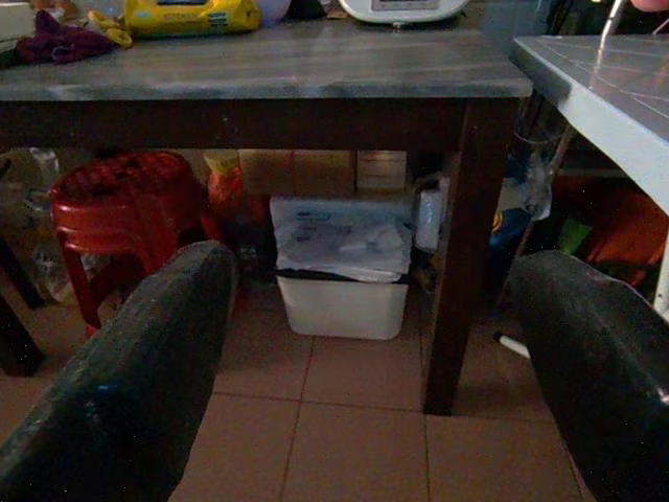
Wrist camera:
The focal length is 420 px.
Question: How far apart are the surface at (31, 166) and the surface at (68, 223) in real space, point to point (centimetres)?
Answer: About 51.1 cm, straight-line.

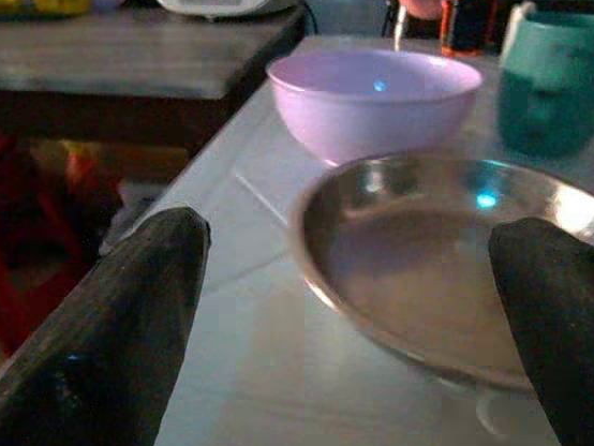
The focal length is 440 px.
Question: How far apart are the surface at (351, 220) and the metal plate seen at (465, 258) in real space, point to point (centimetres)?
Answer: About 6.3 cm, straight-line.

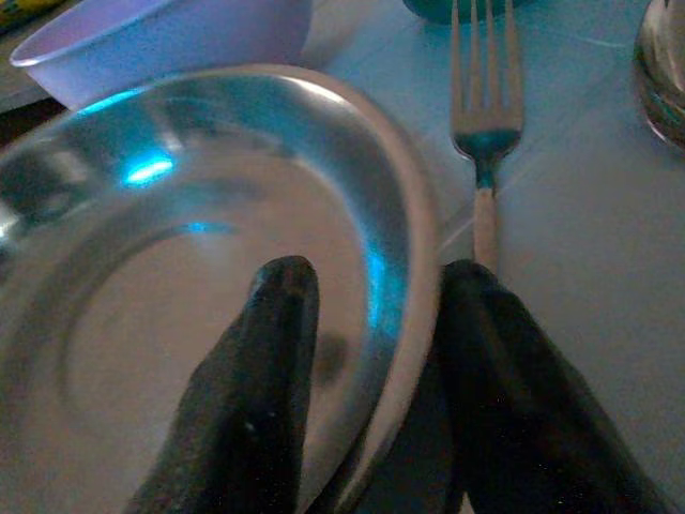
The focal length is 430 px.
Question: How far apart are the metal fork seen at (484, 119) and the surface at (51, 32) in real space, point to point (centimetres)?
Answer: About 20.3 cm, straight-line.

